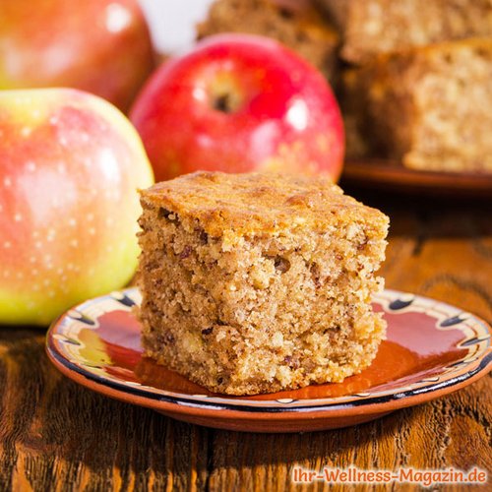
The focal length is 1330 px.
est. length of the red apple @ x=240, y=111: 7.4 cm.
